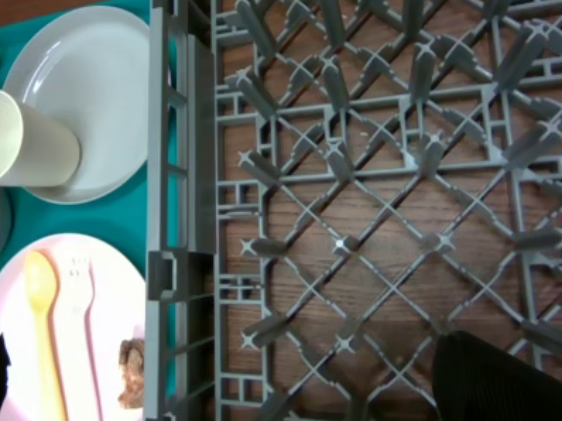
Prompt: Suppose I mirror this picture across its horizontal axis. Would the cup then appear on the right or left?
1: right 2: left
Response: 2

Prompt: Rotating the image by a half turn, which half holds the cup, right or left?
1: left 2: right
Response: 2

